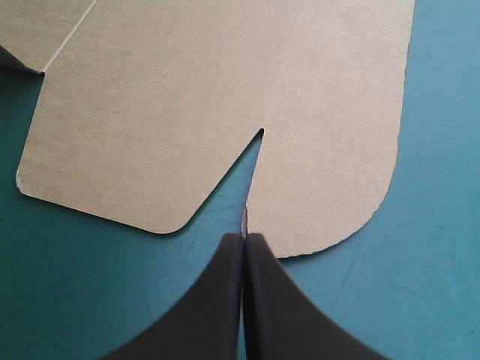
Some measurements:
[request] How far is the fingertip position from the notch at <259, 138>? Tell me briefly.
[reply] The gap is 0.157 m.
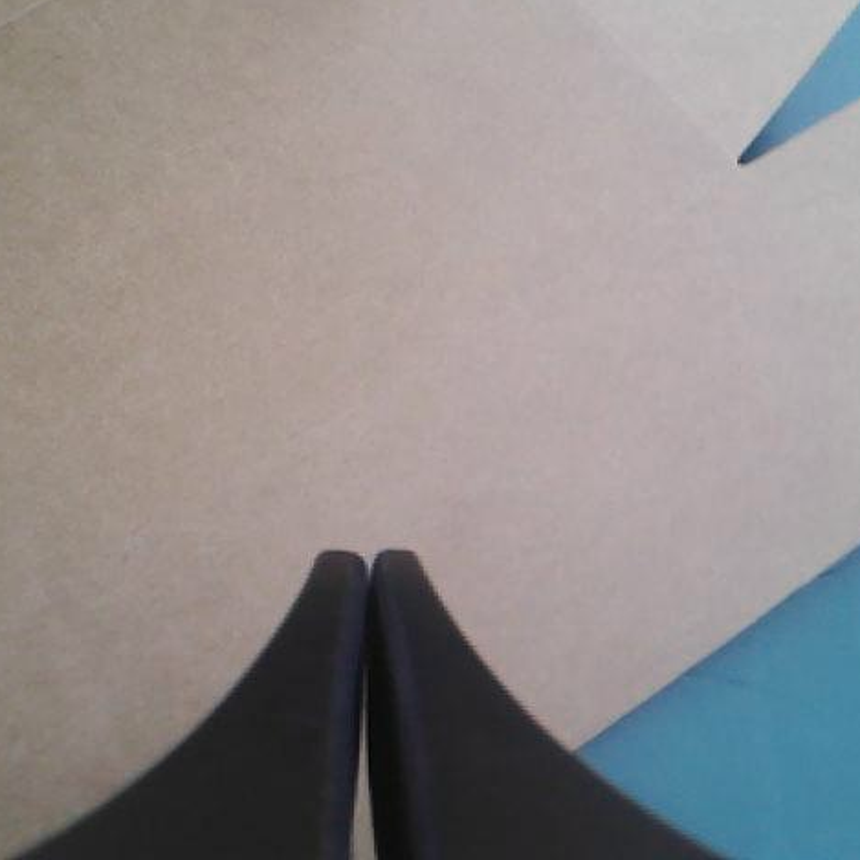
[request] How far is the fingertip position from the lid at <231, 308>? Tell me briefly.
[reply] The gap is 0.164 m.
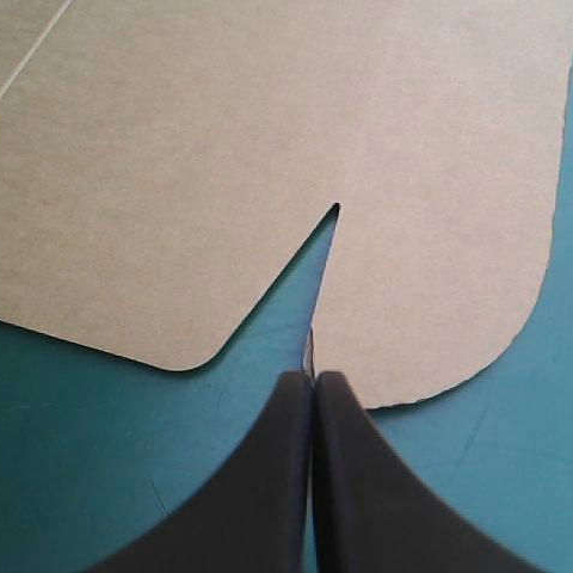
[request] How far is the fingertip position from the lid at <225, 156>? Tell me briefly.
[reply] The gap is 0.183 m.
